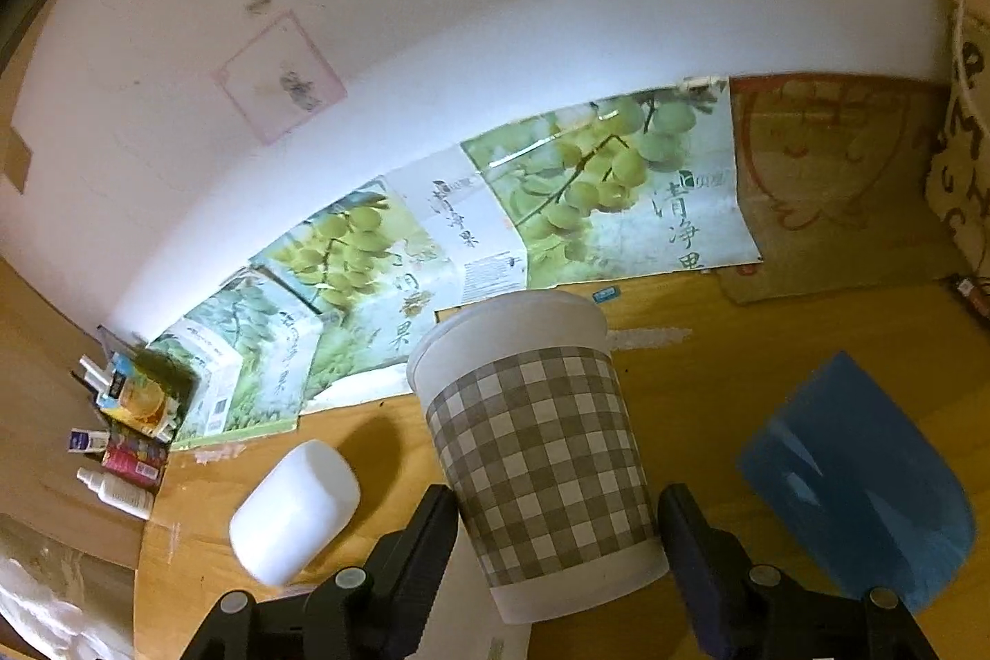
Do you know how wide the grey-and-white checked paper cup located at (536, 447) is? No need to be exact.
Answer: 5 cm
